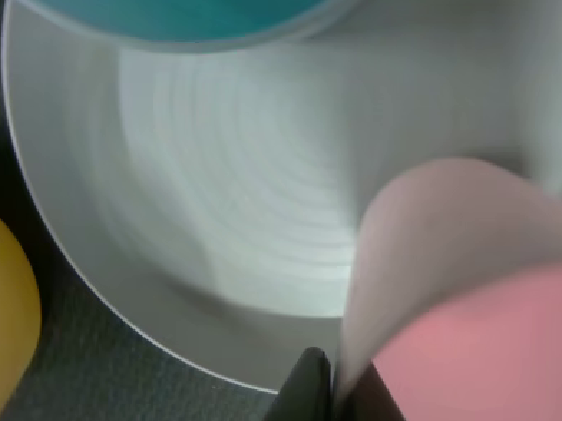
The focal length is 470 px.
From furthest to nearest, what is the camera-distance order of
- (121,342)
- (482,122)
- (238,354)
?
(121,342) → (238,354) → (482,122)

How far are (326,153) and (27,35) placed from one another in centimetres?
9.4

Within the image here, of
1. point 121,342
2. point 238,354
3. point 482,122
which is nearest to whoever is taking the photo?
point 482,122

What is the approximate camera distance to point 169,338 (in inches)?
6.40

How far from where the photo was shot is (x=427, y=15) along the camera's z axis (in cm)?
13.7

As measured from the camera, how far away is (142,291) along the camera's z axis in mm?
165

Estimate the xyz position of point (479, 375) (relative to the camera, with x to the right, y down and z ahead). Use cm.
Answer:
(6.1, 5.1, 13.8)

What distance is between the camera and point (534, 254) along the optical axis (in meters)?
0.140

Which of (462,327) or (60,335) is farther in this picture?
(60,335)

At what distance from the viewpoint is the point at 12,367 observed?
15.9 cm

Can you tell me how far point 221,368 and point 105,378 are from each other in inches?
2.35

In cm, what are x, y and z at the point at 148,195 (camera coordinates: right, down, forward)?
(-4.5, -0.5, 16.7)

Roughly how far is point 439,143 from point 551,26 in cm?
4.8

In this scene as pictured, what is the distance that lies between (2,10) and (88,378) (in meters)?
0.137

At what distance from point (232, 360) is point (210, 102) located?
88 mm

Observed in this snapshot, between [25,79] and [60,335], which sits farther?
[60,335]

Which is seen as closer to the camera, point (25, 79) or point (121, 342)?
point (25, 79)

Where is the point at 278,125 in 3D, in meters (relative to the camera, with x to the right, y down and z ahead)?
(0.000, -0.028, 0.154)

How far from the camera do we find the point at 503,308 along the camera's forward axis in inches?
5.83

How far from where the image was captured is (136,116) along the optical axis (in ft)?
0.524

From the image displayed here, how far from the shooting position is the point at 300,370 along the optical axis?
82mm

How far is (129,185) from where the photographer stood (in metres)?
0.165

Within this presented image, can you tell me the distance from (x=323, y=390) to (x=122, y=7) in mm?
67
